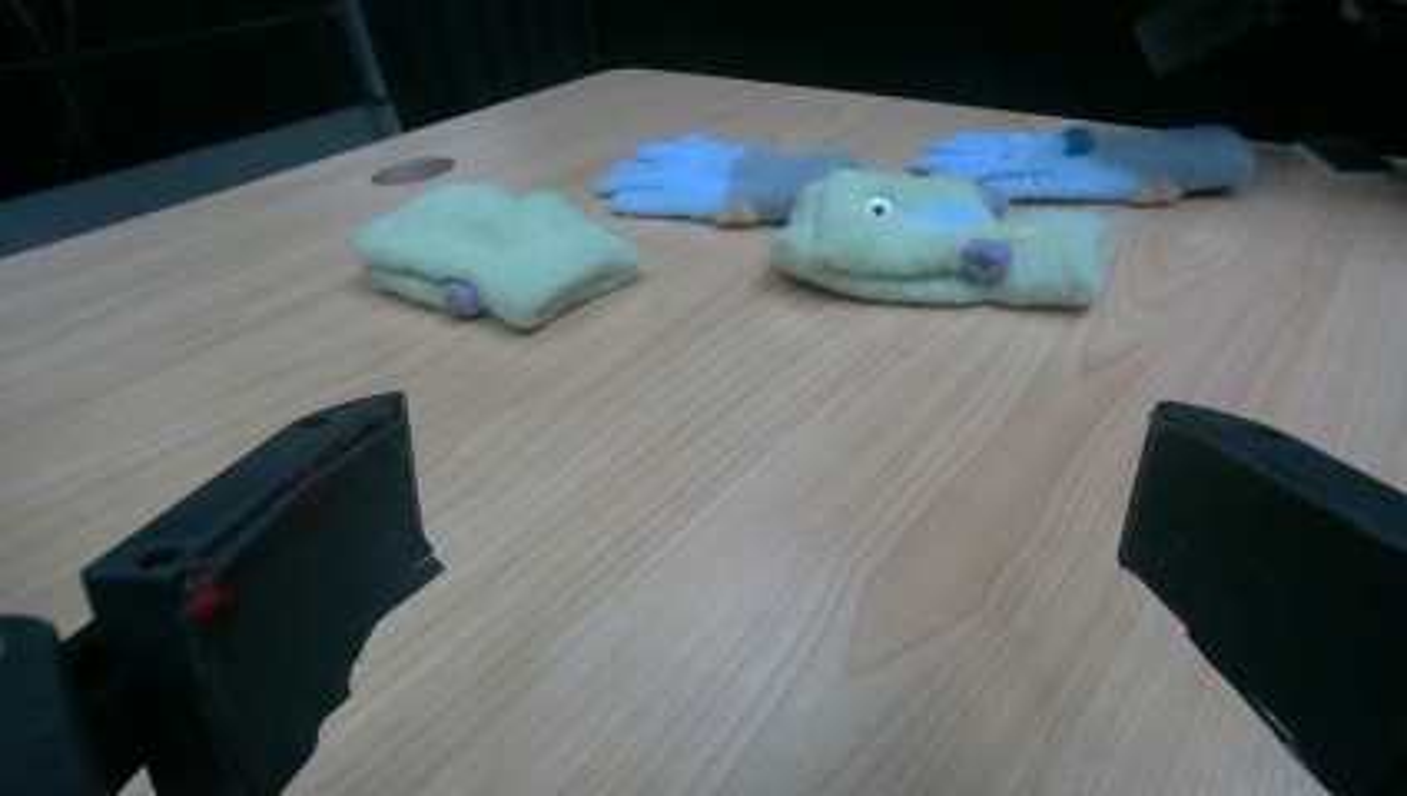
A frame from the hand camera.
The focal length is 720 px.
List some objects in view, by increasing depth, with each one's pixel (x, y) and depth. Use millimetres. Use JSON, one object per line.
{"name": "folded green cloth", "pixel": [894, 237], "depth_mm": 249}
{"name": "folded green cloth", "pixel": [462, 247], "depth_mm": 283}
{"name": "blue glove", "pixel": [1163, 167], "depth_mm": 303}
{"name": "blue glove", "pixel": [695, 177], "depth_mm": 352}

